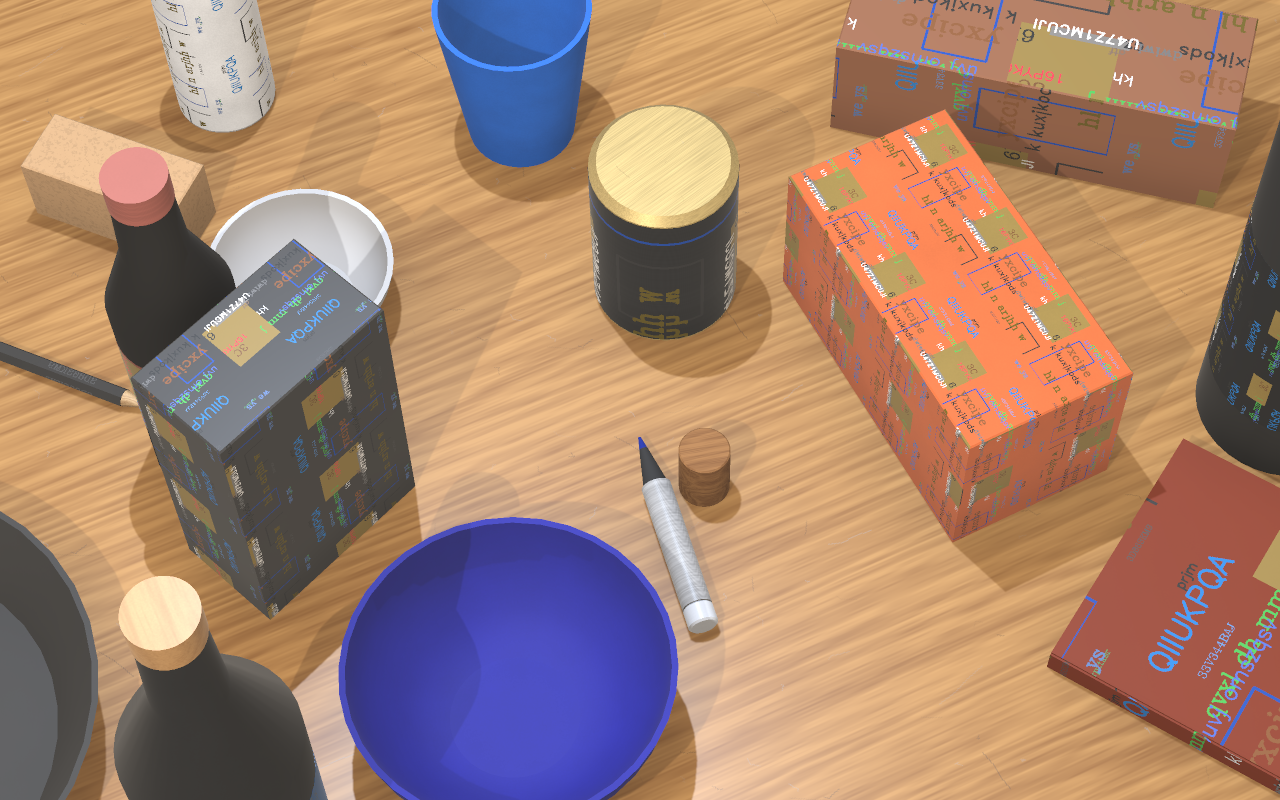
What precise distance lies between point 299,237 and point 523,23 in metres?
0.166

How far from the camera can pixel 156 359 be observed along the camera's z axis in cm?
117.6

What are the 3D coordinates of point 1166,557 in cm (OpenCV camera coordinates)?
(25.5, 7.6, 128.6)

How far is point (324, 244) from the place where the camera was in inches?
54.82

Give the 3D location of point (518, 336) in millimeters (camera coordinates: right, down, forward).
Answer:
(-63, -33, 1373)

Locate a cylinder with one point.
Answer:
(704, 467)

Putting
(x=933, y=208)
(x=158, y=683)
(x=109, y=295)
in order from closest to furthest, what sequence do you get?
(x=158, y=683)
(x=109, y=295)
(x=933, y=208)

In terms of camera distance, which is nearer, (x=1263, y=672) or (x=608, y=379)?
(x=1263, y=672)

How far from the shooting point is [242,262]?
1.380 m

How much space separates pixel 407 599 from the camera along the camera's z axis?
1255mm

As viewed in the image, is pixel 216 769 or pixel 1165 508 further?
pixel 1165 508

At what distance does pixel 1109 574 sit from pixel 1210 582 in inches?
1.90

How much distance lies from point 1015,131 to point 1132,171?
6.5 centimetres

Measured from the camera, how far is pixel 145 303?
1194 mm

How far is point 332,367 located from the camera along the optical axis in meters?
1.183

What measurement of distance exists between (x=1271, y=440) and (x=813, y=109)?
0.314m

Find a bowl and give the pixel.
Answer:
(508,666)

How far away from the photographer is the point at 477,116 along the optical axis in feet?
4.565

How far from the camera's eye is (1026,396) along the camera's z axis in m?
1.240
